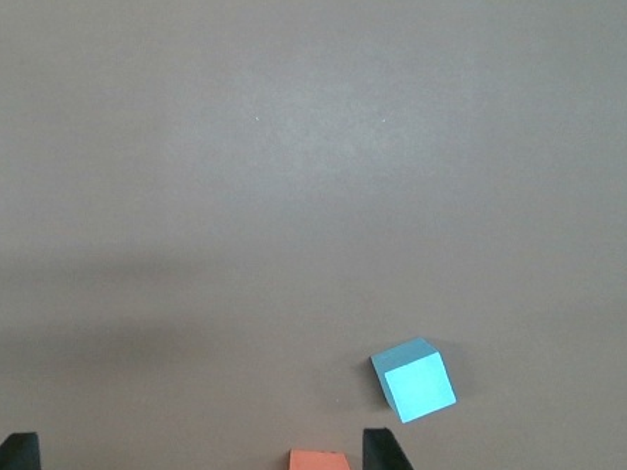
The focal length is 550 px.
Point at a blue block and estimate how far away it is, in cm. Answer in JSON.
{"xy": [411, 370], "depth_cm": 56.7}
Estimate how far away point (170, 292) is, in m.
0.606
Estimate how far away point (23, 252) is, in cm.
59.9
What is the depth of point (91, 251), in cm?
60.0
